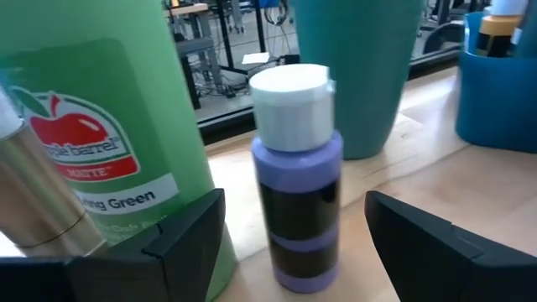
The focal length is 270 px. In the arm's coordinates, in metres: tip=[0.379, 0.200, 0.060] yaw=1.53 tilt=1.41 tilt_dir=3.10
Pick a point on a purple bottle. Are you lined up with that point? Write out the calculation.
Purple bottle: pixel (295, 179)
Spot straight below the gripper: (296, 200)
Gap right in the picture ≈ -0.001 m
Gap up in the picture ≈ -0.011 m (as if seen from straight overhead; perspective puts the point's pixel above the landing spot)
Picture right, in the arm's axes = (cos(yaw), sin(yaw)) = (cos(1.53), sin(1.53)) = (0.041, 0.999)
Picture up, in the arm's axes = (-sin(yaw), cos(yaw)) = (-0.999, 0.041)
Move = gap right × picture right + gap up × picture up = -0.001 × (0.041, 0.999) + (-0.011) × (-0.999, 0.041) = (0.011, -0.001) m
New position = tip + move = (0.379, 0.200) + (0.011, -0.001) = (0.390, 0.199) m
Length of the move = √(0.011² + (-0.001)²) = 0.011 m
Lined up (within 0.02 m)? 0.011 < 0.02, so yes
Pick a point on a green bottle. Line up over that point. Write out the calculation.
Green bottle: pixel (101, 143)
Spot straight below the gripper: (296, 200)
Gap right in the picture ≈ -0.056 m
Gap up in the picture ≈ -0.019 m (as if seen from straight overhead; perspective puts the point's pixel above the landing spot)
Picture right, in the arm's axes = (cos(yaw), sin(yaw)) = (cos(1.53), sin(1.53)) = (0.041, 0.999)
Picture up, in the arm's axes = (-sin(yaw), cos(yaw)) = (-0.999, 0.041)
Move = gap right × picture right + gap up × picture up = -0.056 × (0.041, 0.999) + (-0.019) × (-0.999, 0.041) = (0.017, -0.057) m
New position = tip + move = (0.379, 0.200) + (0.017, -0.057) = (0.396, 0.143) m
Length of the move = √(0.017² + (-0.057)²) = 0.059 m
Lined up before moving (within 0.02 m)? 0.059 ≥ 0.02, so no
